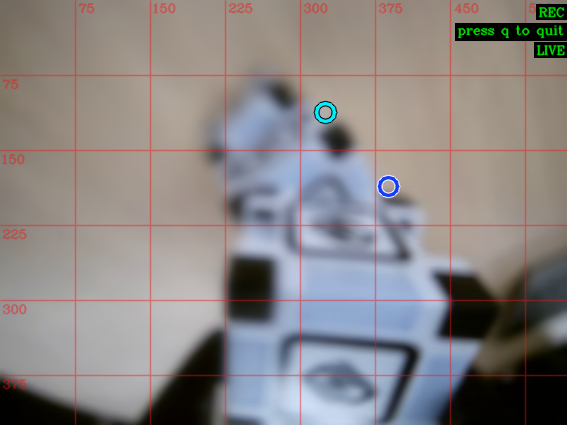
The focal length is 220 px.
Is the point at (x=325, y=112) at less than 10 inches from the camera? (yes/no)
yes

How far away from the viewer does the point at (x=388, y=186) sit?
Its depth is about 7.0 inches.

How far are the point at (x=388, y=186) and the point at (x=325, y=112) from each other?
I get 3.1 inches.

